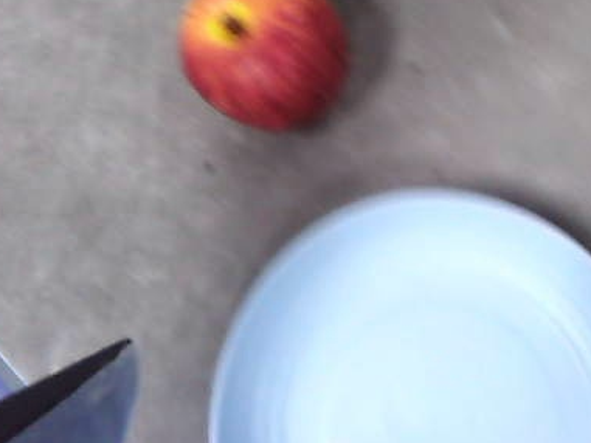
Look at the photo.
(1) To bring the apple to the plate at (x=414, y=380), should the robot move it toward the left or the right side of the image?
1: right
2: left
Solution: 1
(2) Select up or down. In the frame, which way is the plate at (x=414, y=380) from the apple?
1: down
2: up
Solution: 1
